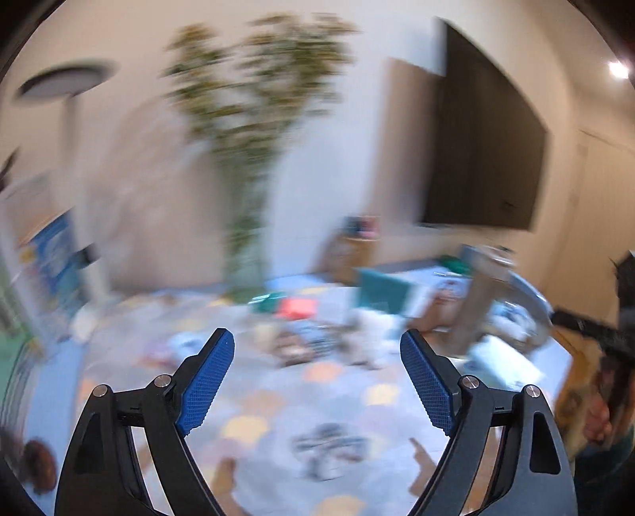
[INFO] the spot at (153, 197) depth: 37 centimeters
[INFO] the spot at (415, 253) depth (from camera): 72 centimeters
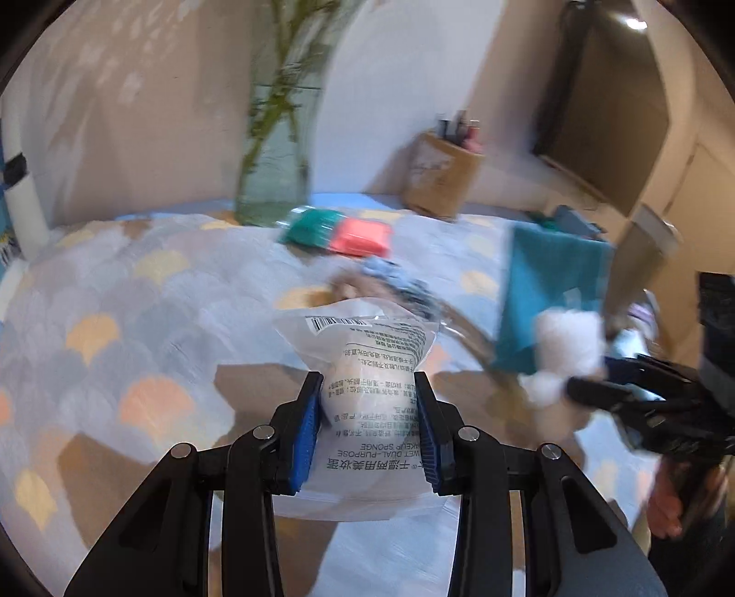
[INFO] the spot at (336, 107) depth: 29 centimeters
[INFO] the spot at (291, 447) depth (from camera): 7 centimeters
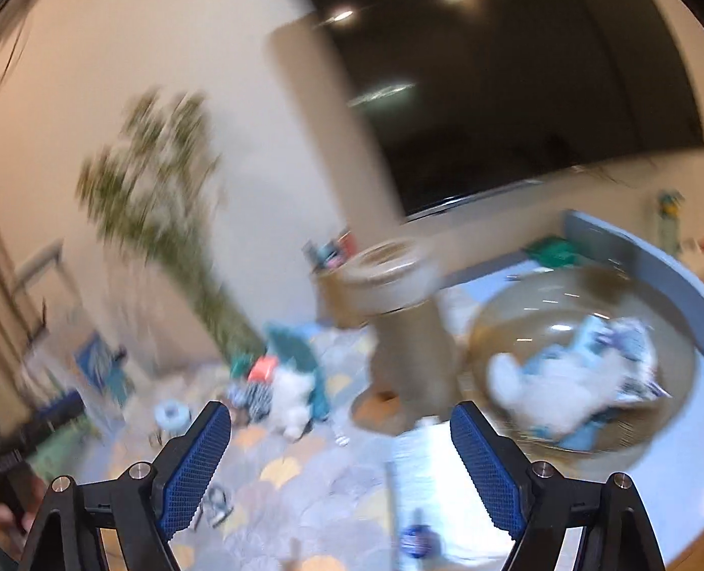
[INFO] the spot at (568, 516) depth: 4 centimeters
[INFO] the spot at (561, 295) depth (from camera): 35 centimeters
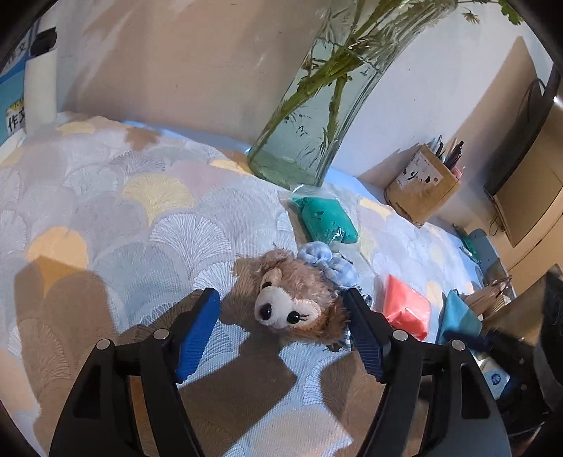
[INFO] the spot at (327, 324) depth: 11 centimeters
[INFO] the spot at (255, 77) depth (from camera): 20 centimeters
